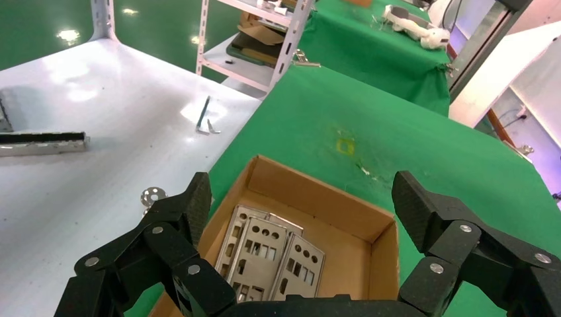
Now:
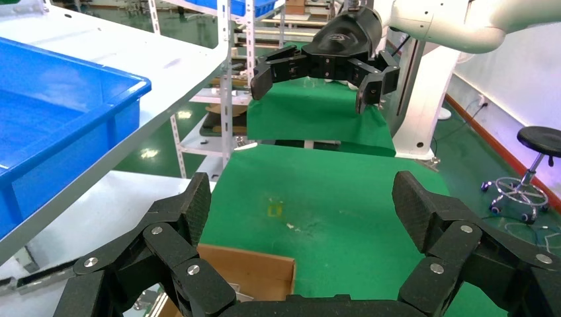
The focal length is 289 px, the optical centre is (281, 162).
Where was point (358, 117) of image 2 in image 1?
[420, 81]
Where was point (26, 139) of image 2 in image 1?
out of view
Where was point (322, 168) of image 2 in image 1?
[399, 116]
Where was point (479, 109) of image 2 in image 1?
[514, 121]
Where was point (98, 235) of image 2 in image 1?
[100, 114]
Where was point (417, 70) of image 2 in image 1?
[490, 51]
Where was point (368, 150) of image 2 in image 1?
hidden
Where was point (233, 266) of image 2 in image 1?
[297, 200]
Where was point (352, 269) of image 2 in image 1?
hidden
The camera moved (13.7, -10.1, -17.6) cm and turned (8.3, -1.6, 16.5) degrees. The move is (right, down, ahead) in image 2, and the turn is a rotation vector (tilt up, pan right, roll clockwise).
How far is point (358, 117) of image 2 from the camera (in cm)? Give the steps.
Same point in image 1: (420, 81)
Lens distortion: small
Corrected for the turn = (420, 81) rotated by (-8.3, 1.6, -16.5) degrees = (402, 88)
Shift in x = 402 - 358 = 44 px
Pixels from centre = 402 - 281 = 121 px
Depth = (focal length * move right - pixels from centre * move ahead) / shift = (289 * 13.7 - 121 * (-17.6)) / 44 = (3959.3 - (-2129.6)) / 44 = 6088.9 / 44 = 138.4 cm
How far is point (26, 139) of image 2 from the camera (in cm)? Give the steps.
Same point in image 1: out of view, so can't triangulate
Estimated depth ≈ 34.0 cm
